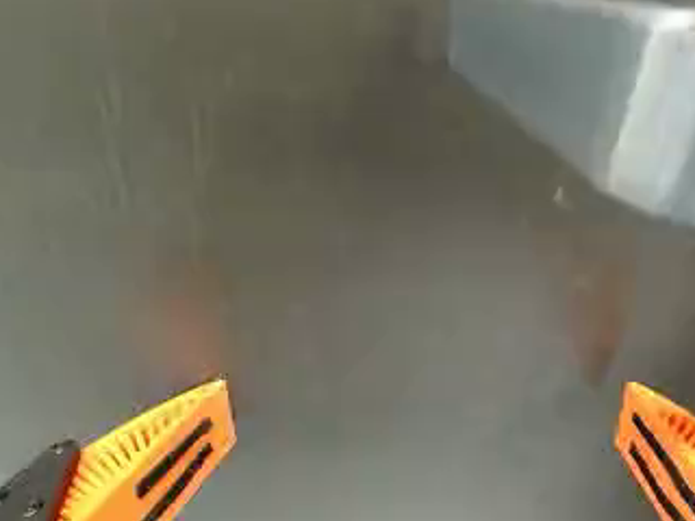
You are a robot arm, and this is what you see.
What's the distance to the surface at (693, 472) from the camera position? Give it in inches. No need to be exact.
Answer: about 5 inches
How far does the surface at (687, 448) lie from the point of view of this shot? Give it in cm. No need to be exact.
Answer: about 13 centimetres
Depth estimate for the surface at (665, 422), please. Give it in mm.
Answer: about 141 millimetres
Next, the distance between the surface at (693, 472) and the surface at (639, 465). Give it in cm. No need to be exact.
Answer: about 4 centimetres
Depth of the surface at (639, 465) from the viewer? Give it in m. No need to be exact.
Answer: about 0.15 metres
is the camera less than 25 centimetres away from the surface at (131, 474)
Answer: yes
